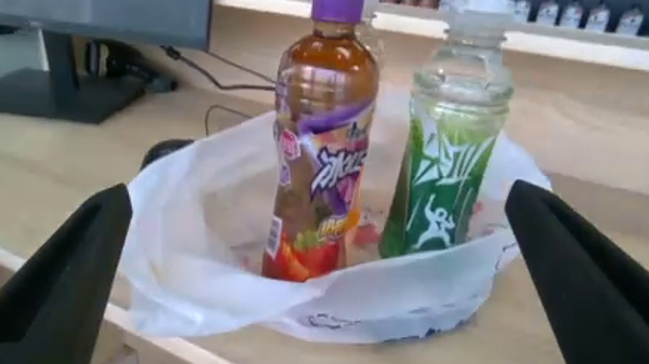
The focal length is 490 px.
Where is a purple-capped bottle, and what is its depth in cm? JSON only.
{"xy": [323, 129], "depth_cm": 28.7}
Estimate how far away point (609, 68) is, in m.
0.554
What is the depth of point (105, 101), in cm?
72.0
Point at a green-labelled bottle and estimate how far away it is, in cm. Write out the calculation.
Pixel: (452, 145)
Edge pixels: (409, 128), (493, 145)
Size in pixels = √((493 - 409)² + (145 - 128)²) = 86 px
Physical size ≈ 5.7 cm
Distance = focal length × physical size / size in pixels = 490 × 5.7 / 86 = 32.5 cm
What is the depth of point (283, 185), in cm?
32.4
